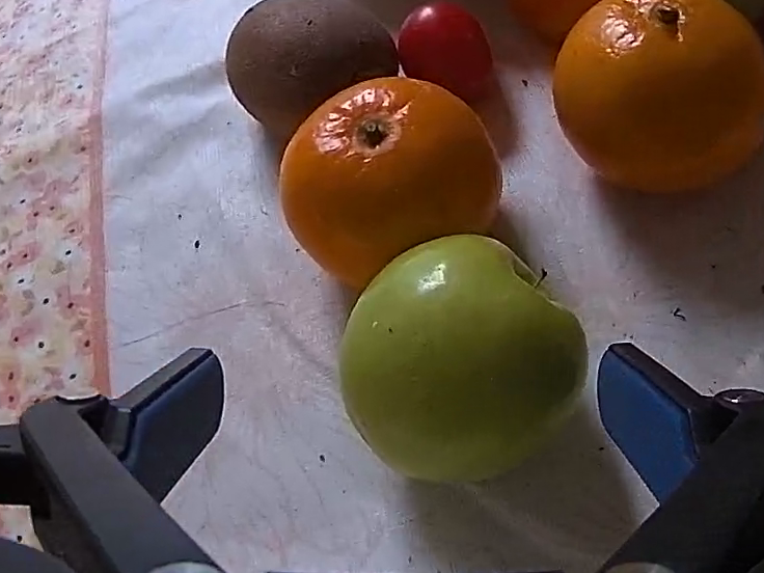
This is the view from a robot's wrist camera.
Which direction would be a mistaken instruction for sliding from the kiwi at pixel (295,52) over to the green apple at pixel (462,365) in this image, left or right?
Left

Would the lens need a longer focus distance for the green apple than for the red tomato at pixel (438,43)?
No

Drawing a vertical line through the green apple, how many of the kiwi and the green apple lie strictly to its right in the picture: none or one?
None

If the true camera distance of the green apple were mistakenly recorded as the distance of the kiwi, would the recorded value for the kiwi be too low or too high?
Too low

